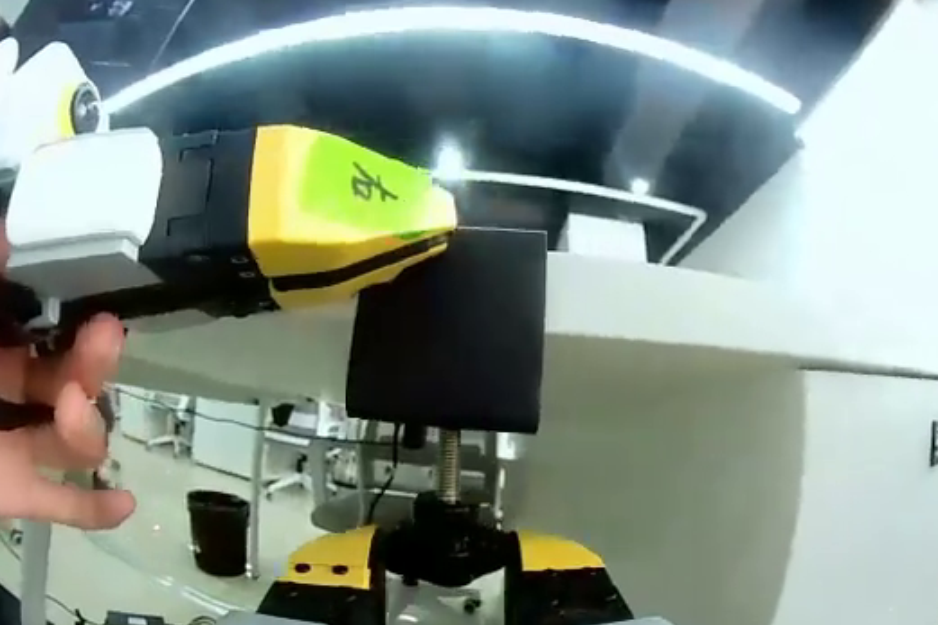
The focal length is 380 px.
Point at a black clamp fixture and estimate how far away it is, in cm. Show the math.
Position in the image: (447, 332)
Edges: (345, 399), (538, 412)
Apparent span = √((538 - 345)² + (412 - 399)²) = 193 px
Real span ≈ 4.8 cm
Distance from the camera = focal length × real span / apparent span = 380 × 4.8 / 193 = 9.5 cm
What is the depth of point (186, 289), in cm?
6.7
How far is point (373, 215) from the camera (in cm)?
7.0
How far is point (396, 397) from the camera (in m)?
0.092
